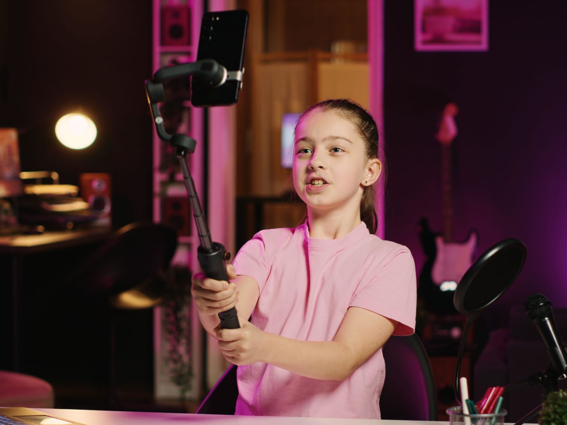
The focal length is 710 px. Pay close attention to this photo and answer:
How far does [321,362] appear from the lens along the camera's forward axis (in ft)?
3.56

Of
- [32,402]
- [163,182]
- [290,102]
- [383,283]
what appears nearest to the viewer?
[383,283]

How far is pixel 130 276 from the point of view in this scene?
11.8ft

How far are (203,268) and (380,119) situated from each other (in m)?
4.07

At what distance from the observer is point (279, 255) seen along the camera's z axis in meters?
1.35

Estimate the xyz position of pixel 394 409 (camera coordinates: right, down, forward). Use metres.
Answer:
(0.23, 0.40, 1.45)

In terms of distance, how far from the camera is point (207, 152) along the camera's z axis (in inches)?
170

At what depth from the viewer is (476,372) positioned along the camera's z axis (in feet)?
8.20

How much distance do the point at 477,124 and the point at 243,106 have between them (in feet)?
10.1

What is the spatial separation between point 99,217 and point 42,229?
0.55m

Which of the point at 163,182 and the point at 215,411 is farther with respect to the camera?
the point at 163,182

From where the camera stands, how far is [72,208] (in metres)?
4.05

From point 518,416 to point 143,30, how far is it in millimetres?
3173

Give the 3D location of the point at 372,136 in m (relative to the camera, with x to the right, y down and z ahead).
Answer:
(0.17, -0.14, 1.34)

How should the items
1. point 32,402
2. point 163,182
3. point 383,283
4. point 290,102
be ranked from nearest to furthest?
point 383,283 < point 32,402 < point 163,182 < point 290,102

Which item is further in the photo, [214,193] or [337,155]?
[214,193]

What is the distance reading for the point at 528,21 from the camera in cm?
461

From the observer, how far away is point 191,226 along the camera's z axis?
4.39m

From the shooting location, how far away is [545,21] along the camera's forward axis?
4608 mm

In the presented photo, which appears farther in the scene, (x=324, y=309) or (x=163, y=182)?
(x=163, y=182)

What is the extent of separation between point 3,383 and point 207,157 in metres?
2.11

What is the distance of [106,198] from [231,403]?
3.07 metres

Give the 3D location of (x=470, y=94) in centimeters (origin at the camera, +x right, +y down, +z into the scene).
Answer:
(122, -77, 467)
